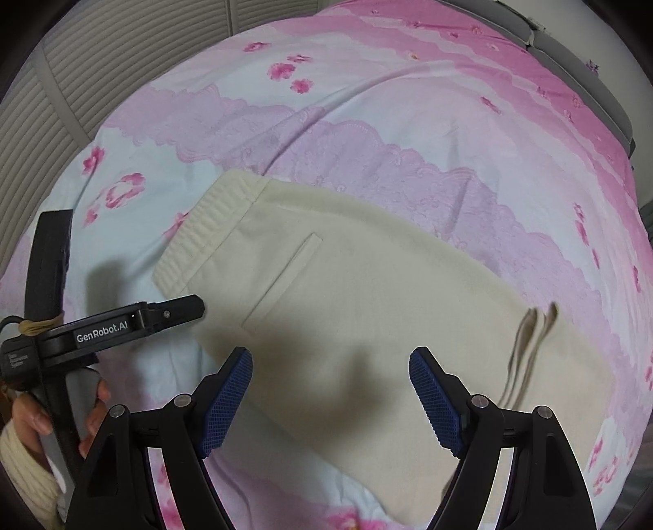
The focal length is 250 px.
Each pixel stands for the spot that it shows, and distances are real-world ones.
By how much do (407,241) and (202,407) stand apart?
0.213 m

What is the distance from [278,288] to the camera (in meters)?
0.202

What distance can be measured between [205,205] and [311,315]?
0.145 metres

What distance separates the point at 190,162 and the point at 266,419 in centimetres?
29.9

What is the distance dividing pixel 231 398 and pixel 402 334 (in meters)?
0.151

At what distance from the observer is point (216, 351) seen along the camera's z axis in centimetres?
18.9

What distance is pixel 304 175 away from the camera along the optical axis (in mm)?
254

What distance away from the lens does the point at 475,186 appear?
0.249 m

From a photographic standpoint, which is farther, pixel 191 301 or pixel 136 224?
pixel 136 224

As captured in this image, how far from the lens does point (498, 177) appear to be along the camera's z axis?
0.252 m

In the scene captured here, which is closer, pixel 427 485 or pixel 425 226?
pixel 427 485

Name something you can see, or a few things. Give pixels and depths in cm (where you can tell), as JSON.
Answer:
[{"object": "grey headboard", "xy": [571, 67]}, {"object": "leg hems", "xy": [531, 338], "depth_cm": 18.8}]

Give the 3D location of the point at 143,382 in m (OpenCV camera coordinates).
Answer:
(-0.191, 0.104, 0.189)

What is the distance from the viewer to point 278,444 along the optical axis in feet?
0.579

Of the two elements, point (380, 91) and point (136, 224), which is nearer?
point (136, 224)

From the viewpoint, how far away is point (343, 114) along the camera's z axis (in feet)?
0.903

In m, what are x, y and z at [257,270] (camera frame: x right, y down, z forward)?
(-0.061, -0.008, 0.205)

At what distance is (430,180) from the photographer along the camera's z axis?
0.834ft
